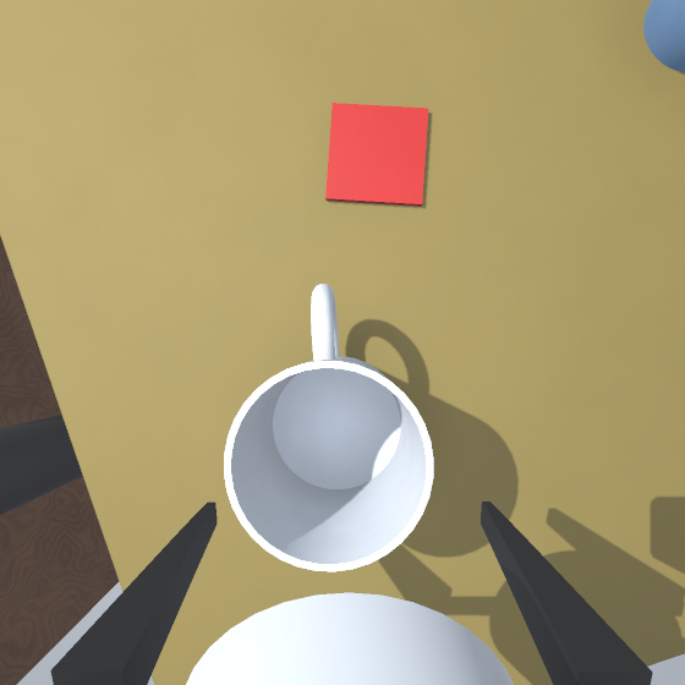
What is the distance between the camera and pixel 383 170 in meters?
0.258

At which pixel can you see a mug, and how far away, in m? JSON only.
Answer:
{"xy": [328, 458], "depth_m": 0.256}

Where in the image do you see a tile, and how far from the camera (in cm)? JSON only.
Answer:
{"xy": [377, 154], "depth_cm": 25.8}

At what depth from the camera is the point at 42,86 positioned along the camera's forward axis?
26.8cm

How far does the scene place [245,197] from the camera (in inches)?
10.38

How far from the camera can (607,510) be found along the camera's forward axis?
0.840 ft

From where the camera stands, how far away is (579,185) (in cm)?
25.9

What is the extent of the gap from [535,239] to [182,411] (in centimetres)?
24.1

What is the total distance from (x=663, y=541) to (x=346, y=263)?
0.834 feet

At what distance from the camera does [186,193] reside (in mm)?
265

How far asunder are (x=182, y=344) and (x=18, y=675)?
1.900 ft

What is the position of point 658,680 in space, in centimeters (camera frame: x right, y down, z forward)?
(81.7, 87.4, 109.6)

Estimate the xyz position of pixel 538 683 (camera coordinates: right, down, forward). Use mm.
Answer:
(118, 205, 256)

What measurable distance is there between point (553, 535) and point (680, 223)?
0.669 feet

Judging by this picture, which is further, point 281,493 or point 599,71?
point 599,71

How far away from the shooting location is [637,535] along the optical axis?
0.256 m

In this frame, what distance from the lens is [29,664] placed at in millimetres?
548

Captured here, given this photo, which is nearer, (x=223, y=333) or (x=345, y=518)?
(x=345, y=518)

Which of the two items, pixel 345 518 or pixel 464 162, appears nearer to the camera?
pixel 345 518
